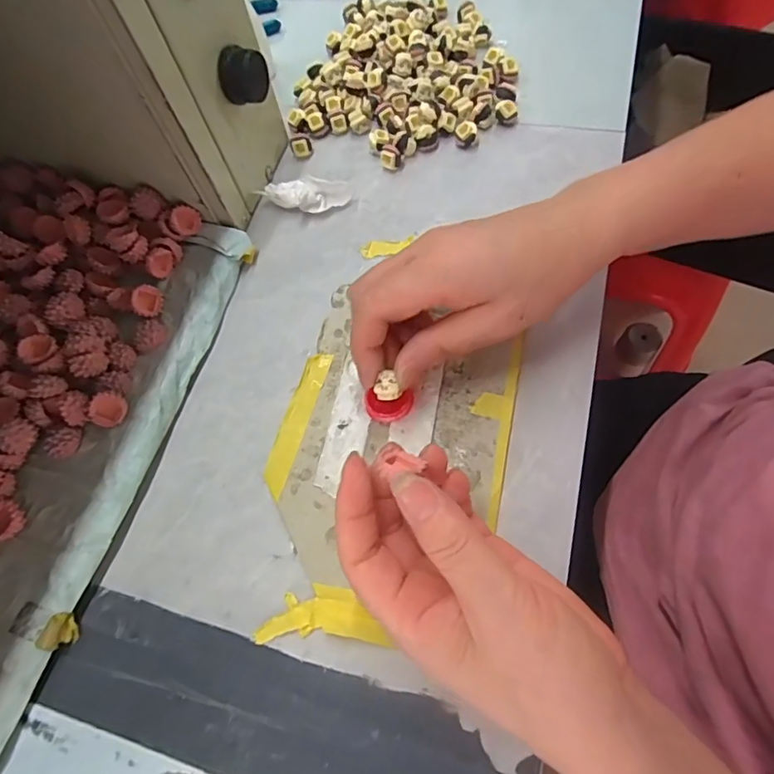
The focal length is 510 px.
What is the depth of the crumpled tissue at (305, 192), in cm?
36.4
